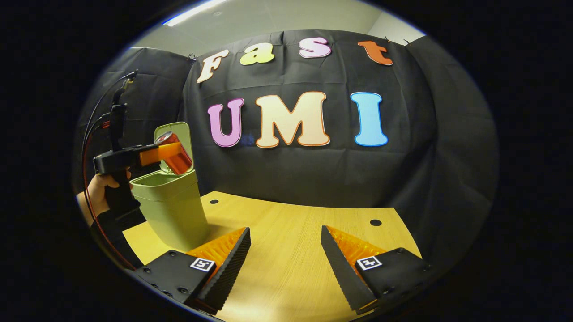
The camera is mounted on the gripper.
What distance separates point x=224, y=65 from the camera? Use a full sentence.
The range from the camera to point x=224, y=65 is 700 millimetres.

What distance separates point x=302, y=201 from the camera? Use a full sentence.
The range from the camera to point x=302, y=201 is 754 millimetres.

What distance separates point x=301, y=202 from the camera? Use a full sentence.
The range from the camera to point x=301, y=202 is 758 millimetres.

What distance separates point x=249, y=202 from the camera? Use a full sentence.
The range from the camera to point x=249, y=202 is 780 millimetres.

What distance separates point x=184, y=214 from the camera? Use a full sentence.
The range from the camera to point x=184, y=214 is 346 millimetres.

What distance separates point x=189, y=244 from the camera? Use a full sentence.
The range from the camera to point x=189, y=244 is 332 millimetres.

